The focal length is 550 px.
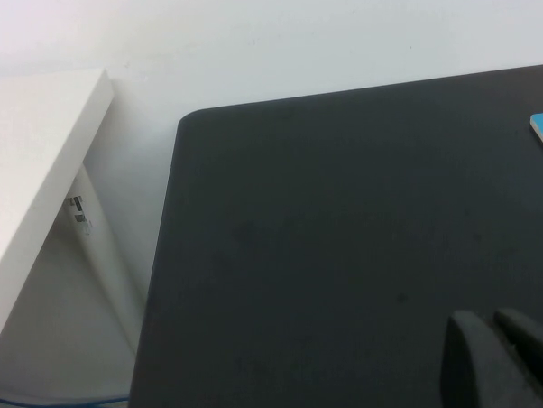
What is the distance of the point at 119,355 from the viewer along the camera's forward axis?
0.83 m

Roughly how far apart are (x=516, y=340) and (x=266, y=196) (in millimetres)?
371

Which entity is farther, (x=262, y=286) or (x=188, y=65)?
(x=188, y=65)

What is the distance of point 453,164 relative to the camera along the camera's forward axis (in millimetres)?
465

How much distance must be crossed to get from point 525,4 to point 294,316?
393 millimetres

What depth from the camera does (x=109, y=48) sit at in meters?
0.56

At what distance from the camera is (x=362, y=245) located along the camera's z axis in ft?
1.33

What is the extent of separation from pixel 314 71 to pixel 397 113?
0.325 feet

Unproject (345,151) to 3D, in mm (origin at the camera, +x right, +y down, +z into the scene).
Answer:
(67, -48, 501)

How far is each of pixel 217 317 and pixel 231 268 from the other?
4.5 cm

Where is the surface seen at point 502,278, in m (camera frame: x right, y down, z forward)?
(0.153, 0.049, 0.363)

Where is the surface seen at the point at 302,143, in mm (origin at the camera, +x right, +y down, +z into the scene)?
(30, -58, 520)

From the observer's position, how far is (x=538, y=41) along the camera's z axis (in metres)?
0.56

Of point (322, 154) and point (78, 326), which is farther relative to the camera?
point (78, 326)

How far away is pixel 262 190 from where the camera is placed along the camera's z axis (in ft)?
1.55

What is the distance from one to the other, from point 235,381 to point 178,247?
0.434 ft

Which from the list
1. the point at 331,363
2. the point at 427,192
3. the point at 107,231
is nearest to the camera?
the point at 331,363

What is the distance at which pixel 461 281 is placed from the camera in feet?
1.21

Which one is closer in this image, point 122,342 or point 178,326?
point 178,326

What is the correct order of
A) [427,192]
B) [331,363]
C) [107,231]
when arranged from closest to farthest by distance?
[331,363], [427,192], [107,231]

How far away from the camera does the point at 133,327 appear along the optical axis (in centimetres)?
73.2

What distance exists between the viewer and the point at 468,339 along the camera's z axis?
99mm

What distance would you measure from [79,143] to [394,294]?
0.32 metres
